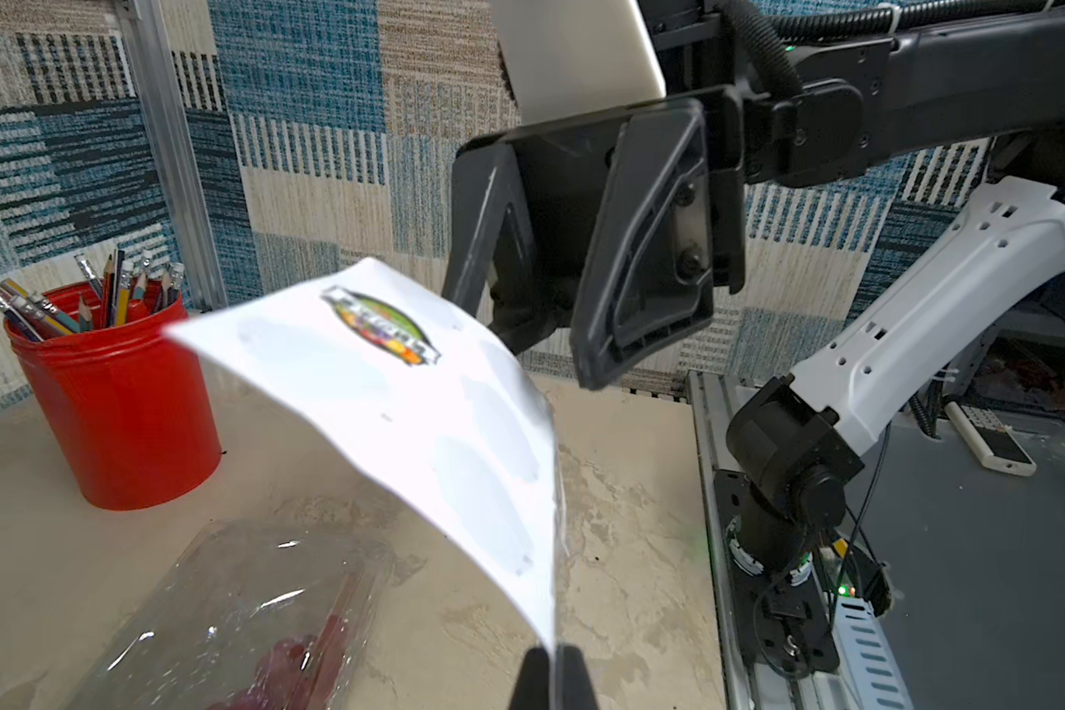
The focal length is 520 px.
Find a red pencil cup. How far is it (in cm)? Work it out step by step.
Pixel: (116, 382)
Edges: (98, 329), (145, 507)
Apparent span = √((145 − 98)² + (507 − 329)²) = 184 px
Physical span ≈ 15.1 cm
Distance from the camera = focal length × physical span / apparent span = 520 × 15.1 / 184 = 42.7 cm
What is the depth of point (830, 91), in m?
0.226
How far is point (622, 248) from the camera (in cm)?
13.3
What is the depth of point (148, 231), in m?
0.705
